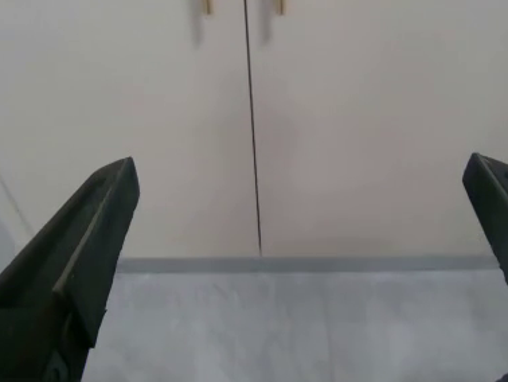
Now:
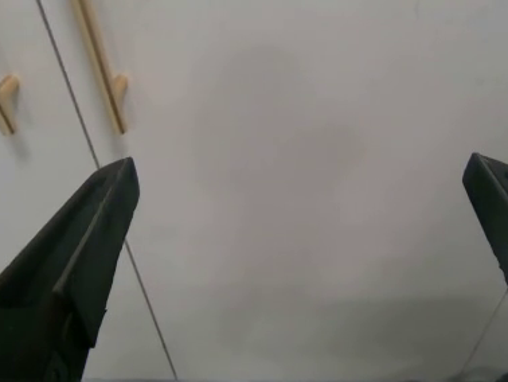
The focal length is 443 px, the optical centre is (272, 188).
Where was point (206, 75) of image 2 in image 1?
out of view
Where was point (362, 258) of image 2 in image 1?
[415, 120]
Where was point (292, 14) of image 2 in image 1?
out of view
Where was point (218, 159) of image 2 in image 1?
[335, 34]
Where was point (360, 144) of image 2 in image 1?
[425, 24]
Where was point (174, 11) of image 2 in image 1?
out of view
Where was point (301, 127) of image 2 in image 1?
[391, 10]
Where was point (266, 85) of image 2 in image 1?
out of view
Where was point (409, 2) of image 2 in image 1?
out of view
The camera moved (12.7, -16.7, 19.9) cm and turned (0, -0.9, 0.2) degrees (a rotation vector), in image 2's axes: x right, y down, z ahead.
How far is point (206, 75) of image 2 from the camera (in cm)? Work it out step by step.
In image 1: out of view, so can't triangulate
Depth ≈ 29.2 cm
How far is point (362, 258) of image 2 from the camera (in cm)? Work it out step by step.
In image 1: (415, 120)
Lens distortion: small
Corrected for the turn = (415, 120) rotated by (0, 0.9, -0.2) degrees = (422, 119)
Parallax in y = 119 - 258 = -139 px
Pixels from centre = 119 - 188 = -69 px
Depth = (focal length · move down - pixels from centre · move ahead) / parallax = (443 · (-16.7) - (-69) · 19.9) / (-139) = (-7398.1 - (-1373.1)) / (-139) = -6025 / (-139) = 43.3 cm
